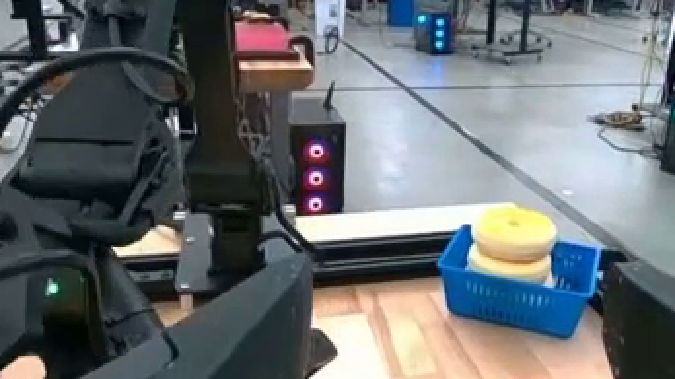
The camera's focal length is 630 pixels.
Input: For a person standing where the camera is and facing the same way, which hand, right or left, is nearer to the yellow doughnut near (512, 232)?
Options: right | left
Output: right
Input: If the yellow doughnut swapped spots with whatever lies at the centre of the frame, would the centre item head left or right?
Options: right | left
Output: right
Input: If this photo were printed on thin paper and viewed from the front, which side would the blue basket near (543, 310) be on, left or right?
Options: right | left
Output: right
